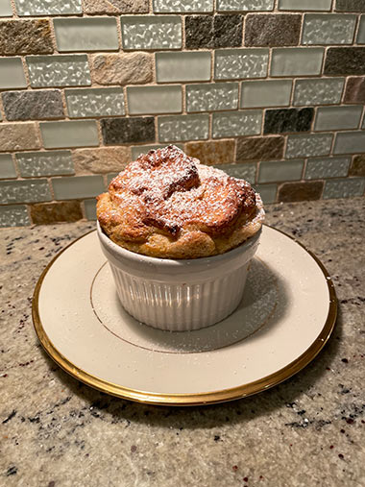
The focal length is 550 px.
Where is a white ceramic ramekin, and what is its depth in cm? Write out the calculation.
Position in the image: (180, 285)
Opposite edges: (116, 283), (243, 287)
Size in pixels = sqrt((243 - 116)^2 + (287 - 283)^2) = 127 px
Actual size ≈ 7.5 cm
Depth = focal length * actual size / size in pixels = 550 * 7.5 / 127 = 32.5 cm
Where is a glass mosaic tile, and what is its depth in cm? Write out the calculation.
Position in the image: (59, 70)
Opposite edges: (28, 69), (89, 71)
Size in pixels = sqrt((89 - 28)^2 + (71 - 69)^2) = 61 px
Actual size ≈ 4.7 cm
Depth = focal length * actual size / size in pixels = 550 * 4.7 / 61 = 42.4 cm
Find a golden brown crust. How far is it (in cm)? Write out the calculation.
Position in the image: (178, 207)
Opposite edges: (99, 202), (262, 213)
Size in pixels = sqrt((262 - 99)^2 + (213 - 202)^2) = 163 px
Actual size ≈ 9.5 cm
Depth = focal length * actual size / size in pixels = 550 * 9.5 / 163 = 32.1 cm
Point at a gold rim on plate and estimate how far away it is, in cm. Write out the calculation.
Position in the image: (196, 396)
Opposite edges: (55, 358), (323, 347)
Size in pixels = sqrt((323 - 55)^2 + (358 - 347)^2) = 268 px
Actual size ≈ 14.1 cm
Depth = focal length * actual size / size in pixels = 550 * 14.1 / 268 = 28.9 cm
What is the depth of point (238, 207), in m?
0.316
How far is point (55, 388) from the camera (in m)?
0.307
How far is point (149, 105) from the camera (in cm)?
44.4
